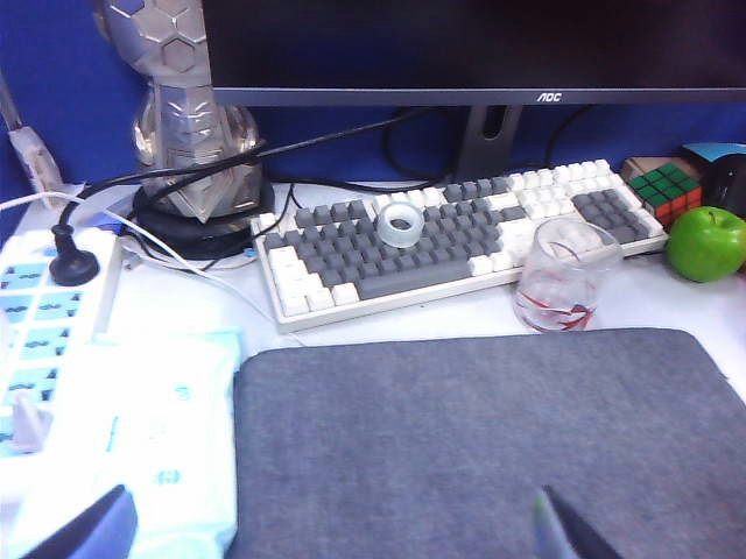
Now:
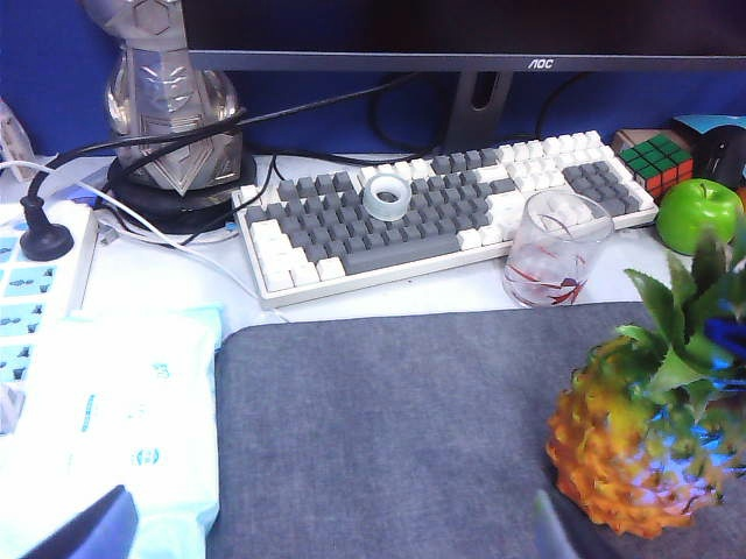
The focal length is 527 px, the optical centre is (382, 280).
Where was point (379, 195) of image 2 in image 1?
[392, 222]
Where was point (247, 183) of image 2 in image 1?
[266, 211]
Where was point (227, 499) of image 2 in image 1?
[244, 519]
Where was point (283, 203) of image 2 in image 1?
[300, 230]
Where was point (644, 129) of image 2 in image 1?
[653, 157]
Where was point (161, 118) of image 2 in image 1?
[185, 150]
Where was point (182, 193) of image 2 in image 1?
[203, 221]
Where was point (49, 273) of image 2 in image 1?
[76, 297]
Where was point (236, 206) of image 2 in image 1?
[254, 233]
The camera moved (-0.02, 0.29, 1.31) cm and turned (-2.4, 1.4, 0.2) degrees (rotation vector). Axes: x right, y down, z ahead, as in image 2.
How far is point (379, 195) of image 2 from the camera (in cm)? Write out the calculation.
In image 1: (392, 222)
Lens distortion: small
Corrected for the turn = (392, 222) rotated by (2.4, -1.4, -0.2) degrees = (379, 200)
Shift in y = 200 − 195 = 5 px, too small to triangulate
Depth ≈ 52.4 cm
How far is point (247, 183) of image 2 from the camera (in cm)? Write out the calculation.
In image 1: (266, 211)
Lens distortion: small
Corrected for the turn = (266, 211) rotated by (2.4, -1.4, -0.2) degrees = (251, 188)
Shift in y = 188 − 183 = 5 px, too small to triangulate
Depth ≈ 55.5 cm
